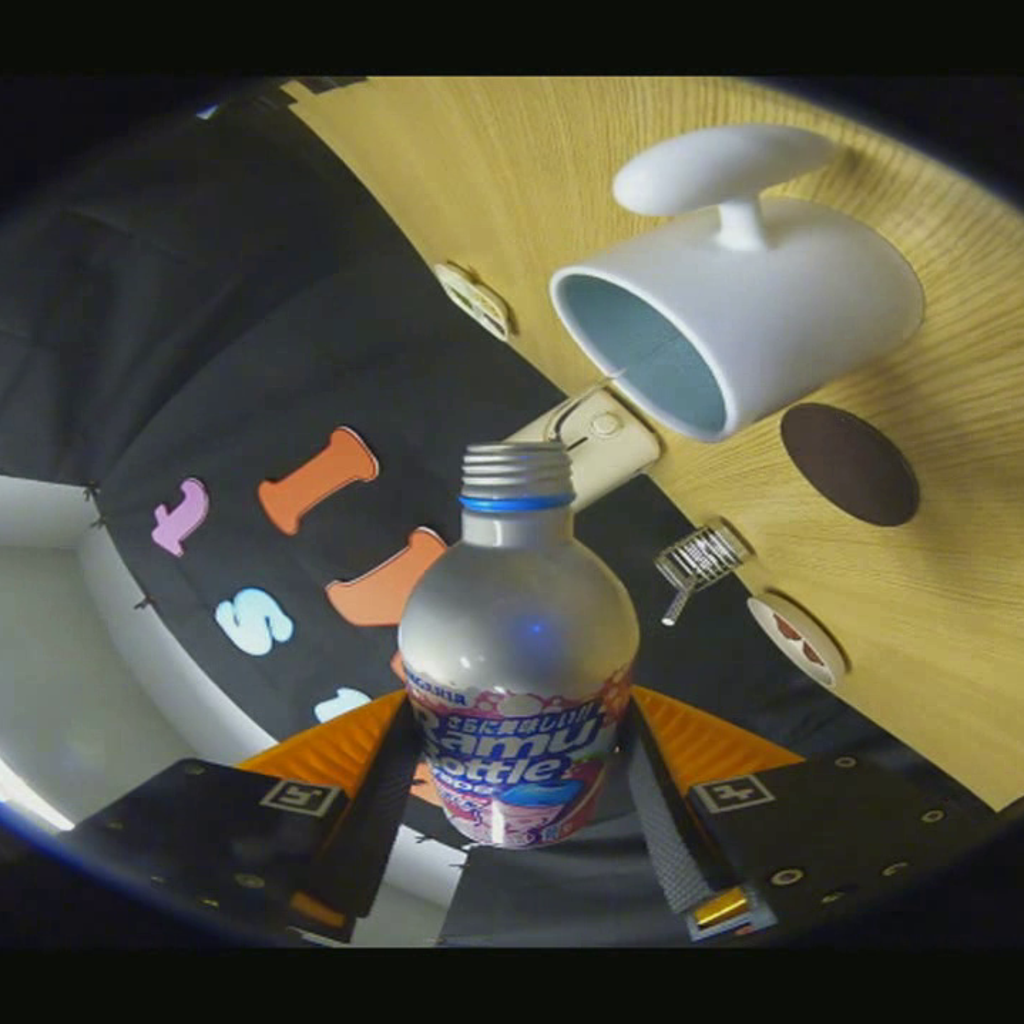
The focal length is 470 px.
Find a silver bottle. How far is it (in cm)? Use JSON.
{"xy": [521, 621], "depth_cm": 10.0}
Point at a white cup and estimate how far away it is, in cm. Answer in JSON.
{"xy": [729, 358], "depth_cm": 6.5}
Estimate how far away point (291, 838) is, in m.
0.058
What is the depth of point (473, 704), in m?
0.100
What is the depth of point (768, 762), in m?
0.082
